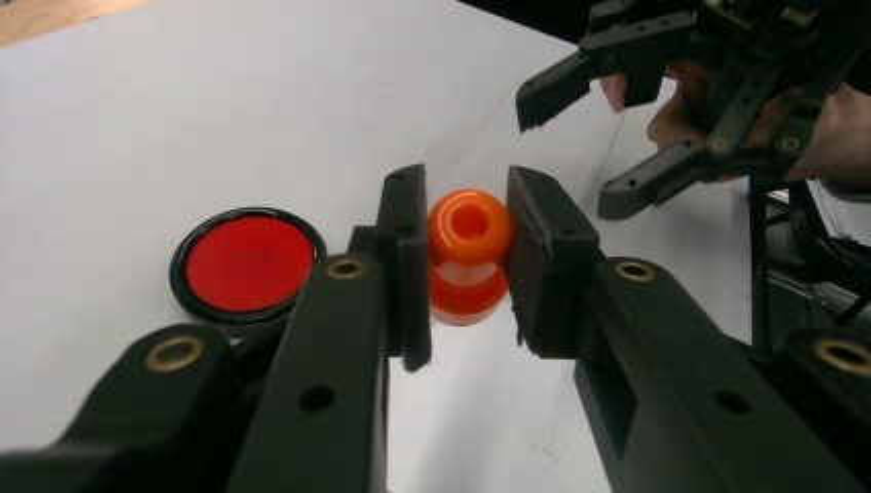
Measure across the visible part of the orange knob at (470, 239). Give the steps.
Physical size: about 3.5 cm
Edges: (469, 189), (472, 323)
Size in pixels = sqrt((472 - 469)^2 + (323 - 189)^2) = 134 px
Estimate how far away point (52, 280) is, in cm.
19.6
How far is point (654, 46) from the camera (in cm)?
20.2
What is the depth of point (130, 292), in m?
0.199
